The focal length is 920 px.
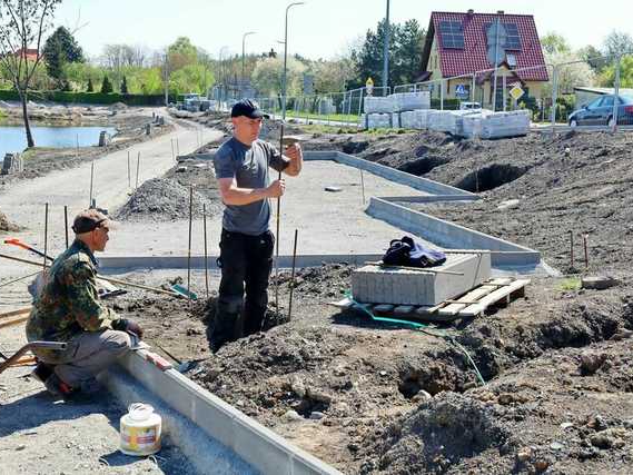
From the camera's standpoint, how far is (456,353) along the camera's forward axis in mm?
6992

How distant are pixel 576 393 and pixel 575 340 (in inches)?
81.5

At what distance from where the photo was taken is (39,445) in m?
5.71

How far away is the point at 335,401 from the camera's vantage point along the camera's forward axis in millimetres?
6077

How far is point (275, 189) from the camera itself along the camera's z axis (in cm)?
664

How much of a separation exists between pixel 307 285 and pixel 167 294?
5.73 ft

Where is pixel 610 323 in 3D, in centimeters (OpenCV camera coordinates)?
(237, 69, 745)

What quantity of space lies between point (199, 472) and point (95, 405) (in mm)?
1542

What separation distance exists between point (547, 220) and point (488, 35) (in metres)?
10.8

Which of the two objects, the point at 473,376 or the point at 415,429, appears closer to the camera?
the point at 415,429

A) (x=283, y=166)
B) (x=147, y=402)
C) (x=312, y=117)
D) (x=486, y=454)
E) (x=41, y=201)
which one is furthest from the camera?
(x=312, y=117)

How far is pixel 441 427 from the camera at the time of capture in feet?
15.8

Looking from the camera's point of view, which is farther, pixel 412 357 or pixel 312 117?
pixel 312 117

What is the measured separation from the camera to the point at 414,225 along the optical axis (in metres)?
14.9

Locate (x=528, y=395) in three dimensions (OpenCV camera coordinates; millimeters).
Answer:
(1199, 891, 5197)

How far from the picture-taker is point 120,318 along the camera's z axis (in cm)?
687

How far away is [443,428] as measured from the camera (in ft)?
15.8

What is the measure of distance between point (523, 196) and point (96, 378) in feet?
38.6

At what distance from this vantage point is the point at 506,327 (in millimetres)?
7358

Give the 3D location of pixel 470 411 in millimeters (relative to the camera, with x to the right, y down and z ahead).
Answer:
(796, 899, 4769)

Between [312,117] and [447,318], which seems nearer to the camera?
[447,318]

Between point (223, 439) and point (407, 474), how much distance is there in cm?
125

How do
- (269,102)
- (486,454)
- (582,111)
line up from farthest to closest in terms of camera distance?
(269,102)
(582,111)
(486,454)
